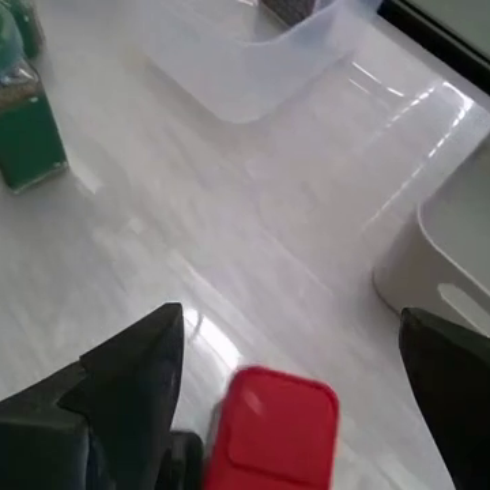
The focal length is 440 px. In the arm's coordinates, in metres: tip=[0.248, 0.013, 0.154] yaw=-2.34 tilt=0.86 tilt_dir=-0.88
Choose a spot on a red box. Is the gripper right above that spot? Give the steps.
Red box: pixel (275, 425)
Where the gripper would land: (252, 384)
Gap right in the picture ≈ 0.008 m
Gap up in the picture ≈ -0.016 m
Picture right, in the arm's axes = (cos(yaw), sin(yaw)) = (cos(-2.34), sin(-2.34)) = (-0.696, -0.718)
Picture up, in the arm's axes = (-sin(yaw), cos(yaw)) = (0.718, -0.696)
Move = gap right × picture right + gap up × picture up = 0.008 × (-0.696, -0.718) + (-0.016) × (0.718, -0.696) = (-0.017, 0.005) m
Goal = tip + move = (0.248, 0.013) + (-0.017, 0.005) = (0.231, 0.018) m
Distance to move = √((-0.017)² + 0.005²) = 0.018 m
Lined up (within 0.02 m)? 0.018 < 0.02, so yes
